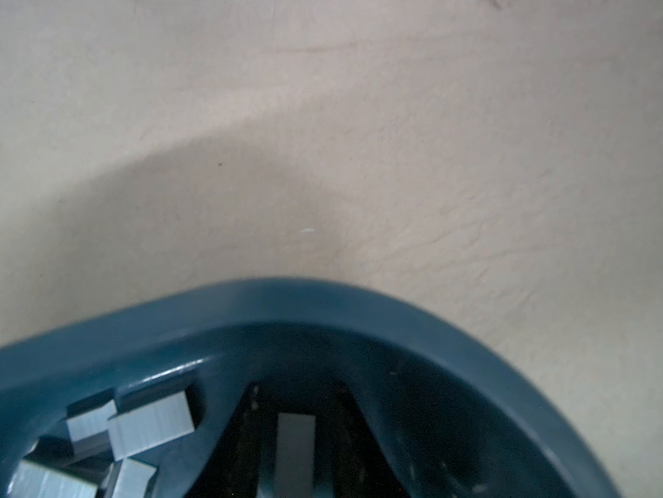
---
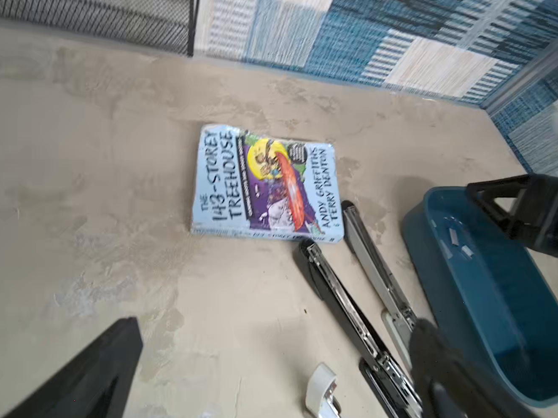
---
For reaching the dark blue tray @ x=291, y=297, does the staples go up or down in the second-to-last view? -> Up.
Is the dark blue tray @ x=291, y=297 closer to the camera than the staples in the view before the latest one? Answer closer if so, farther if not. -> Closer.
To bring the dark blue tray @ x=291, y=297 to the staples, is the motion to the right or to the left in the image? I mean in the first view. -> Left.
